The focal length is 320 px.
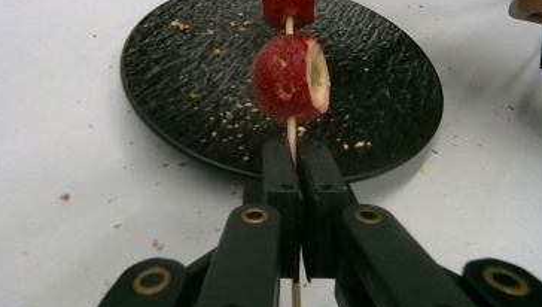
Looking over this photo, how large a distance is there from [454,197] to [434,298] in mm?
158

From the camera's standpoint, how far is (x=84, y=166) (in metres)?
0.167

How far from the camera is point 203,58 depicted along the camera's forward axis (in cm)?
22.0

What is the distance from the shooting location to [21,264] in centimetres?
13.3

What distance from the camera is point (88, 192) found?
15.8cm

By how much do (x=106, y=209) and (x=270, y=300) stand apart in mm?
132

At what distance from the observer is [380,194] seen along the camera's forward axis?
180mm

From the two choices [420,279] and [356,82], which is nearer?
[420,279]

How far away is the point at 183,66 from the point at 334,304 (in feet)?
0.540

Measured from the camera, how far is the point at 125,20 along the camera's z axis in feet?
0.843

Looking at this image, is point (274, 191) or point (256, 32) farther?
point (256, 32)

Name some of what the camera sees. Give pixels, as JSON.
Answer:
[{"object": "thin wooden skewer", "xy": [289, 127]}]

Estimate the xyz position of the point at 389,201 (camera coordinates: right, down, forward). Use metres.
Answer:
(0.064, 0.026, 0.177)

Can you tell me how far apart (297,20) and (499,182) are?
17.0cm

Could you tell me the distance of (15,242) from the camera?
13.8 centimetres

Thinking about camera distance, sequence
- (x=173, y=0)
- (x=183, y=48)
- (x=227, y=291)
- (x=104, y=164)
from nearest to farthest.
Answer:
(x=227, y=291)
(x=104, y=164)
(x=183, y=48)
(x=173, y=0)

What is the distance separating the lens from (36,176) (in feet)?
0.523

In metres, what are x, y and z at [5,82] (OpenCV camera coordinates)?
(-0.171, -0.045, 0.197)
